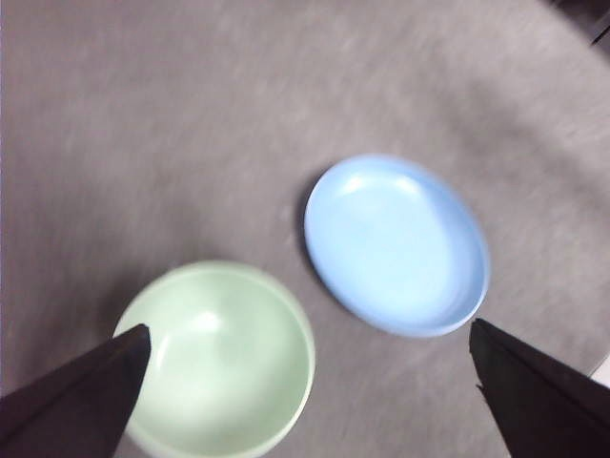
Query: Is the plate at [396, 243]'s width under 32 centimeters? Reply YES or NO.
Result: YES.
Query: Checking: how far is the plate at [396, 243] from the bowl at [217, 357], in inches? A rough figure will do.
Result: 8 inches.
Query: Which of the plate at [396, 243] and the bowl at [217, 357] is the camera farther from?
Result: The plate.
